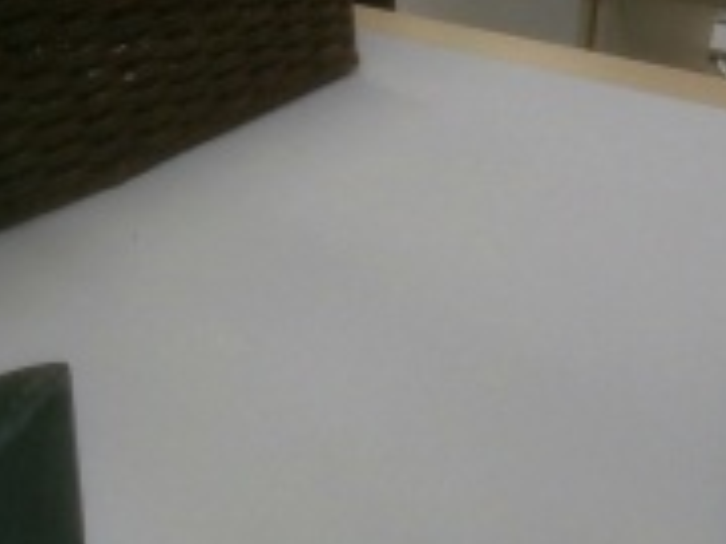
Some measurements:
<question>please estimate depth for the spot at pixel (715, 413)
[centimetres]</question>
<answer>about 27.1 centimetres</answer>
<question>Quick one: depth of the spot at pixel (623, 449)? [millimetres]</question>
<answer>about 261 millimetres</answer>
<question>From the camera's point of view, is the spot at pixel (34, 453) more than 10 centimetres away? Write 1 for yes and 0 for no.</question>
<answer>0</answer>
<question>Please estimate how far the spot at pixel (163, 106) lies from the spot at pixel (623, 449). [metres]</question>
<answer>about 0.288 metres</answer>
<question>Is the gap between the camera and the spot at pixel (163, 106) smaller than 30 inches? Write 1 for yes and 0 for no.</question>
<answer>1</answer>
